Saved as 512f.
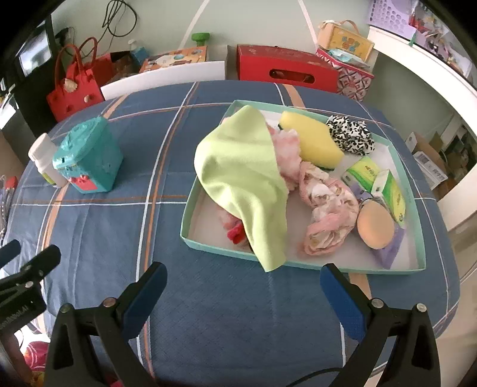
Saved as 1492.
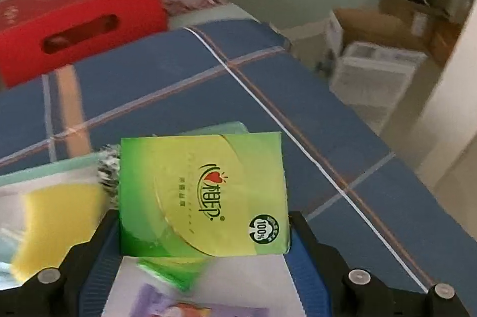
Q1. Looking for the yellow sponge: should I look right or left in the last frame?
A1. left

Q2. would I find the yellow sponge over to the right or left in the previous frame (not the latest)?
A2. right

